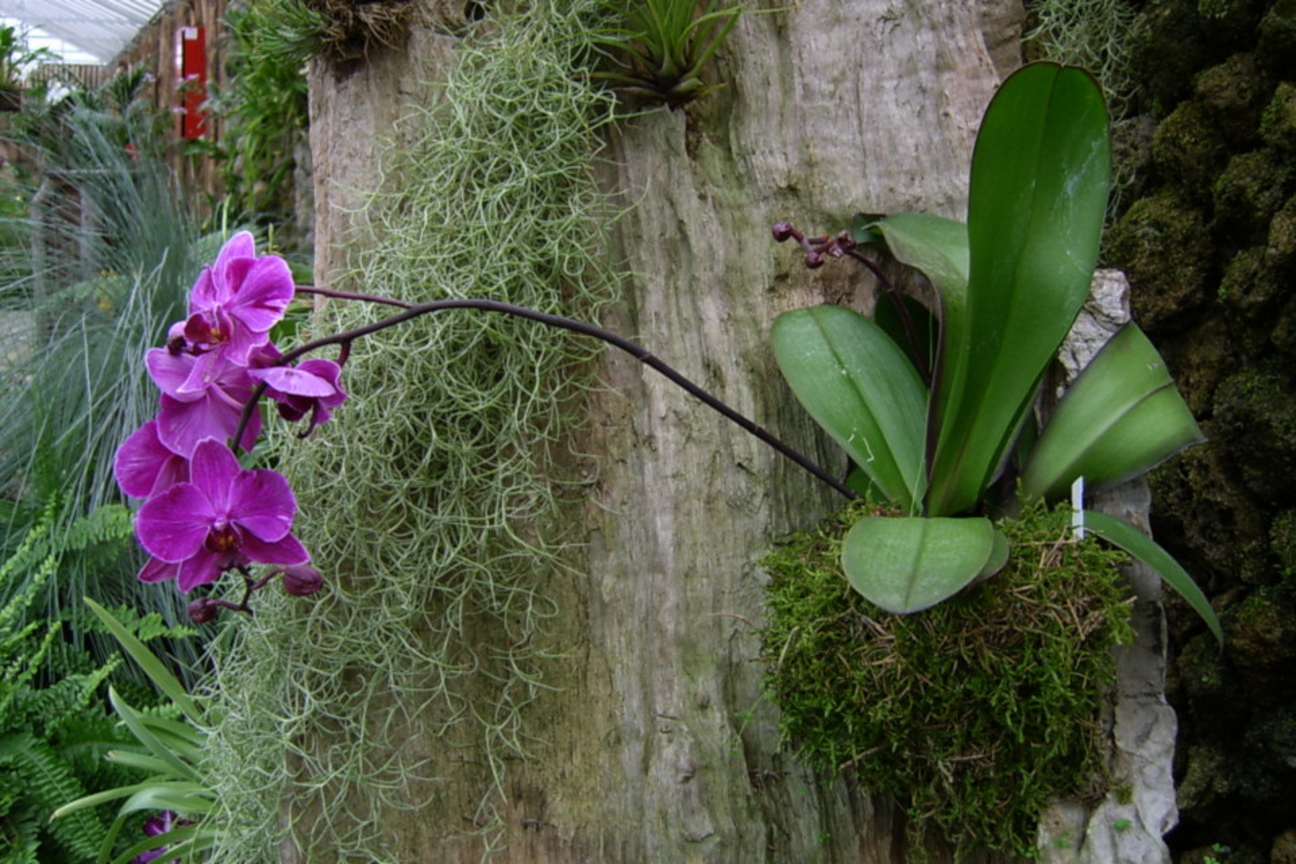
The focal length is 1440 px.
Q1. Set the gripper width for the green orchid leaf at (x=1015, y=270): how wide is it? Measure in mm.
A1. About 66 millimeters

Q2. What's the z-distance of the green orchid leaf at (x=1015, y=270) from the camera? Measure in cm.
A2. About 79.1 centimeters

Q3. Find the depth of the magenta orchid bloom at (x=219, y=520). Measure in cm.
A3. About 75.4 centimeters

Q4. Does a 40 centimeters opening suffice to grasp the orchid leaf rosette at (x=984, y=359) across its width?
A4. Yes

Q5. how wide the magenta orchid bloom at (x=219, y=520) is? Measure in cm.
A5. About 8.4 centimeters

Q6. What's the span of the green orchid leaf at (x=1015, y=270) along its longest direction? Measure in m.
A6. About 0.251 meters

